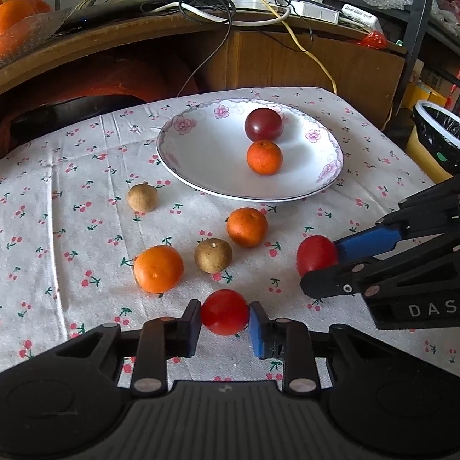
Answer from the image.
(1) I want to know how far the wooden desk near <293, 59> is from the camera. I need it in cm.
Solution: Estimated at 34.3 centimeters.
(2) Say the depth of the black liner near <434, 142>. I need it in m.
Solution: Roughly 0.415 meters from the viewpoint.
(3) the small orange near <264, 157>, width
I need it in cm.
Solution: It measures about 3.4 centimeters.
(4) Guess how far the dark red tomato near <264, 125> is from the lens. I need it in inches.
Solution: It's roughly 9.8 inches from the lens.
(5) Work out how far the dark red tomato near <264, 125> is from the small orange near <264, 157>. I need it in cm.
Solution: Best guess: 5.2 centimeters.
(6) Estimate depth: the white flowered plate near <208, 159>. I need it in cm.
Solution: 25.6 centimeters from the camera.
